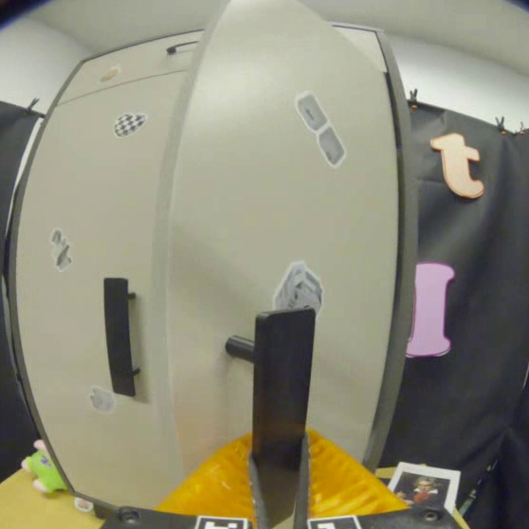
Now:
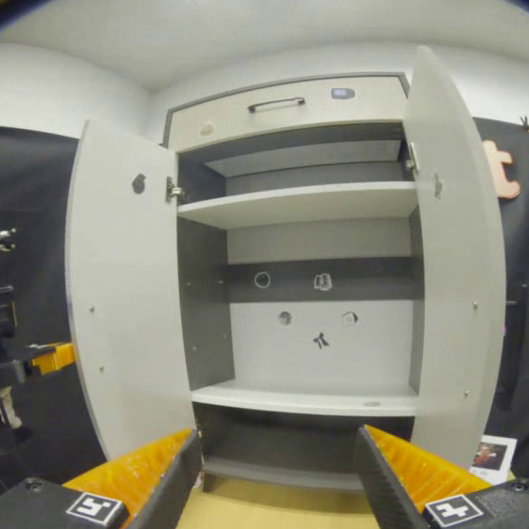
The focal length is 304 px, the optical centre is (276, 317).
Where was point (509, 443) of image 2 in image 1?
[452, 476]
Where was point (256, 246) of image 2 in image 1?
hidden
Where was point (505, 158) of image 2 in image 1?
[473, 156]
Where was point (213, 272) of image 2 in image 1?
hidden
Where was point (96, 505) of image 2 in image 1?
on the gripper
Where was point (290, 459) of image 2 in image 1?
hidden
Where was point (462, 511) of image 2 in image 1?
on the gripper
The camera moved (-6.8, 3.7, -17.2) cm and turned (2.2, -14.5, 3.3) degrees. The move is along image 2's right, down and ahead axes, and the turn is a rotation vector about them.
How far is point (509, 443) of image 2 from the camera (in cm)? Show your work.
Match in image 1: (452, 476)
Lens distortion: too large to triangulate
Depth by eye ≈ 59.2 cm
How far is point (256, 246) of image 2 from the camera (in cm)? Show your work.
Match in image 1: hidden, so can't triangulate
Depth by eye ≈ 84.3 cm
